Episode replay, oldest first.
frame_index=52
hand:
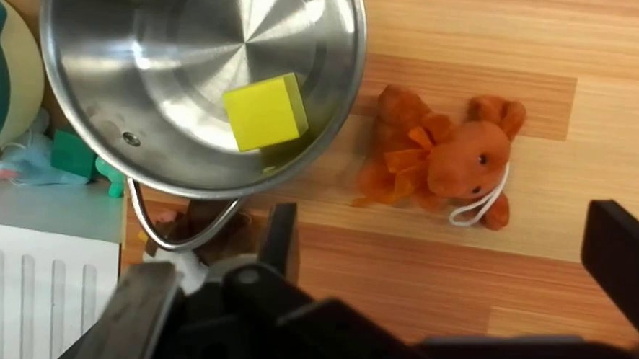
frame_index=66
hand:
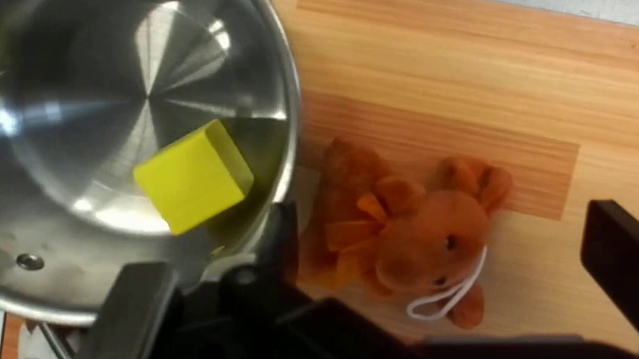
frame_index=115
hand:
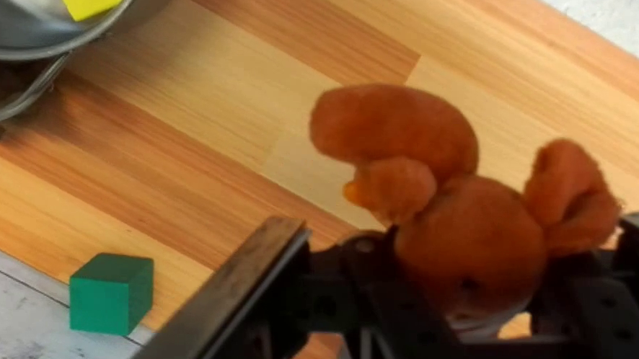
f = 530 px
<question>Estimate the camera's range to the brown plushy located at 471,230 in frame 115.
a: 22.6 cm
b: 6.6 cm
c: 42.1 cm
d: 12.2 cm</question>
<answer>d</answer>
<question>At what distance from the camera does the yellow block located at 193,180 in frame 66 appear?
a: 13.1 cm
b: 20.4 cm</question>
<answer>b</answer>
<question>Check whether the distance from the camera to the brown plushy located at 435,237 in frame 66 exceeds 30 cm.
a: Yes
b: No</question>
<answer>b</answer>
